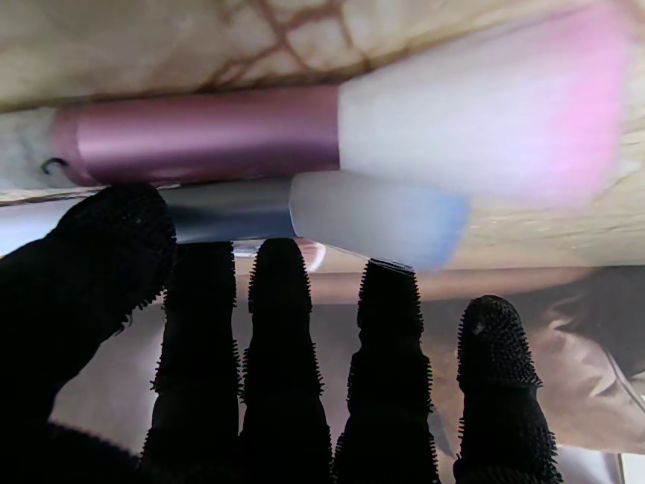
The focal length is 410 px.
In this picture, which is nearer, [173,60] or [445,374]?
[173,60]

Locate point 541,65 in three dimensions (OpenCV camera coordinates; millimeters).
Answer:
(23, -19, 45)

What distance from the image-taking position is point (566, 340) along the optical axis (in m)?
0.407

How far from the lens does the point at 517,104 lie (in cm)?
4.5

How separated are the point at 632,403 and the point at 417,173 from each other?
459 millimetres

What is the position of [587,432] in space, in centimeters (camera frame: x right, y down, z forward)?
(24.2, 17.4, 38.3)

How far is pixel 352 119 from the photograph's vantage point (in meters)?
0.051

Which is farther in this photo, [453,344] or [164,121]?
[453,344]

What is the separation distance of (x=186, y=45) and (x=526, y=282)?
442 millimetres

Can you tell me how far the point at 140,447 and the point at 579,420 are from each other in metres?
0.428

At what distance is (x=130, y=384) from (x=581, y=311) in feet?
1.541

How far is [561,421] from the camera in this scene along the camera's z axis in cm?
38.6

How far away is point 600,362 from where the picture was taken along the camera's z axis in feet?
1.308

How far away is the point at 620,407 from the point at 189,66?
0.476 m

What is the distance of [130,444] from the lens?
1.329 ft

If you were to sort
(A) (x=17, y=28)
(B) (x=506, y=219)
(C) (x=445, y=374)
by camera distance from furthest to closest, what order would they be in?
(C) (x=445, y=374) → (B) (x=506, y=219) → (A) (x=17, y=28)

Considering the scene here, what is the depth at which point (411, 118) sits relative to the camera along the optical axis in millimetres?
48

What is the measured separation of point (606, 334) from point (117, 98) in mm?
473

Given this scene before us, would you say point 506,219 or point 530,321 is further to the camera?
point 530,321

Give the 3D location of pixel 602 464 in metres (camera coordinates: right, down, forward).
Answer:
(0.250, 0.200, 0.374)

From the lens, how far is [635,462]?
1.224ft

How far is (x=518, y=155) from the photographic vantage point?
1.86 inches

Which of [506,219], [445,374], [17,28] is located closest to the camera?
[17,28]
